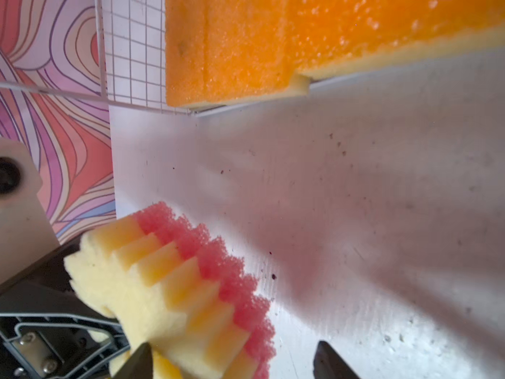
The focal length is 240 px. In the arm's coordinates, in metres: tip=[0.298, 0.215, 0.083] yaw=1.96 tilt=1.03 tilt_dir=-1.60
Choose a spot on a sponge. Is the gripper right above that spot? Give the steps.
Sponge: pixel (157, 276)
Where the gripper would land: (226, 355)
Error right in the picture ≈ -0.023 m
Error up in the picture ≈ 0.027 m
Picture right, in the arm's axes = (cos(yaw), sin(yaw)) = (cos(1.96), sin(1.96)) = (-0.379, 0.925)
Picture up, in the arm's axes = (-sin(yaw), cos(yaw)) = (-0.925, -0.379)
Move = error right × picture right + error up × picture up = -0.023 × (-0.379, 0.925) + 0.027 × (-0.925, -0.379) = (-0.016, -0.032) m
Goal = tip + move = (0.298, 0.215) + (-0.016, -0.032) = (0.282, 0.183) m
Distance to move = √((-0.016)² + (-0.032)²) = 0.036 m
Lined up (within 0.02 m)? 0.036 ≥ 0.02, so no
